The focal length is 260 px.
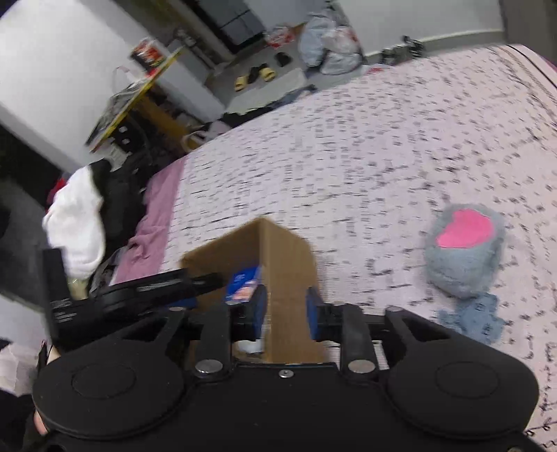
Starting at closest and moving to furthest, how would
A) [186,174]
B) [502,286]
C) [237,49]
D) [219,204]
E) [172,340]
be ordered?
1. [172,340]
2. [502,286]
3. [219,204]
4. [186,174]
5. [237,49]

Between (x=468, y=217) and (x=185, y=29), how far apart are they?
133.14 inches

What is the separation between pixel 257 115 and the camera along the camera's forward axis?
1407mm

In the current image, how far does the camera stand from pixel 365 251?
29.9 cm

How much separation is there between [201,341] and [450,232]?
0.213 m

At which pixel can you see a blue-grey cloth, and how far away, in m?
[473,317], 0.186 m

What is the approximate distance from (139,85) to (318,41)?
1.074 m

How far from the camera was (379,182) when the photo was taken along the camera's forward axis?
33.2cm

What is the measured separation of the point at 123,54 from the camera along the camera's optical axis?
1.130 metres

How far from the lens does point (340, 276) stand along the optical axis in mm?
300

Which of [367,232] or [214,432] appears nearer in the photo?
[214,432]

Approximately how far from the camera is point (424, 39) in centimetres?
97.4

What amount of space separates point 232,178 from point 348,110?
271 millimetres

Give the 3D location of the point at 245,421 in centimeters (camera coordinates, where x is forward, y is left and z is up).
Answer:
(4.0, 0.8, -3.7)

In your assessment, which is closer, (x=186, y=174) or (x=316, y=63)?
(x=186, y=174)

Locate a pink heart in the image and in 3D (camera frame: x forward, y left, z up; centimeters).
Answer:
(464, 242), at (18.1, -15.0, -1.1)

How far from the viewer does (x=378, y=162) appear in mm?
346

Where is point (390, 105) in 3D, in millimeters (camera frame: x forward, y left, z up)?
(384, -180, 213)

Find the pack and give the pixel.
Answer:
[243, 281]

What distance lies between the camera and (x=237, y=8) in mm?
2152
